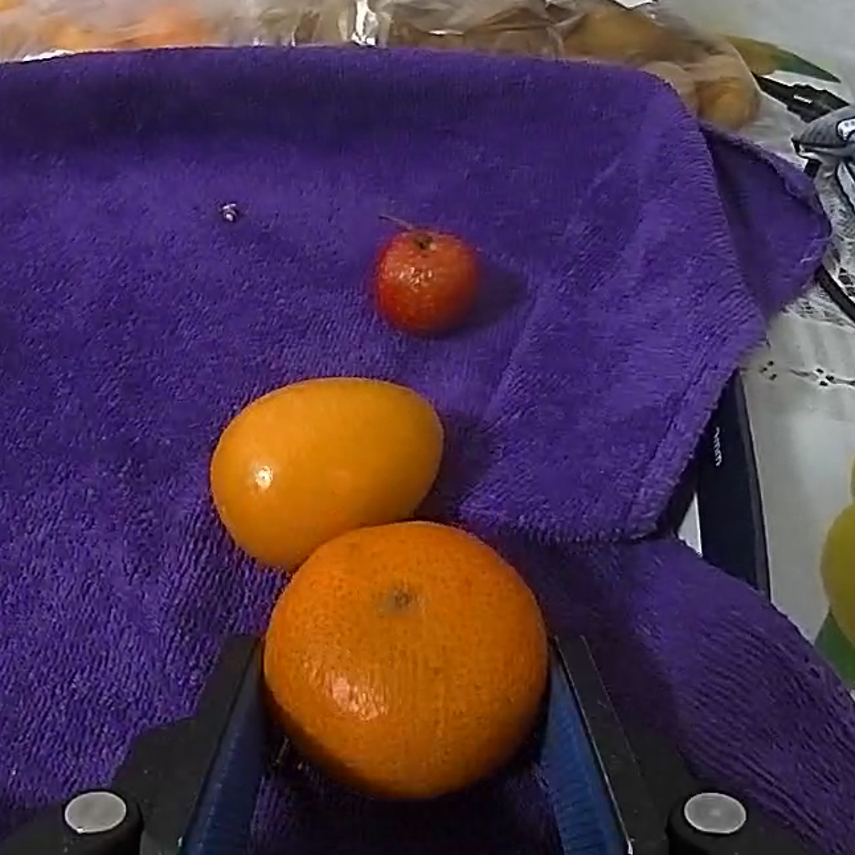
Q: Poking the purple towel located at [3, 299] so it moves toward the image's vertical centre line: right or left side?
A: left
Q: Suppose the planner mirrors the frame horizontally. Which side, right or left, holds the purple towel located at [3, 299]?
A: right
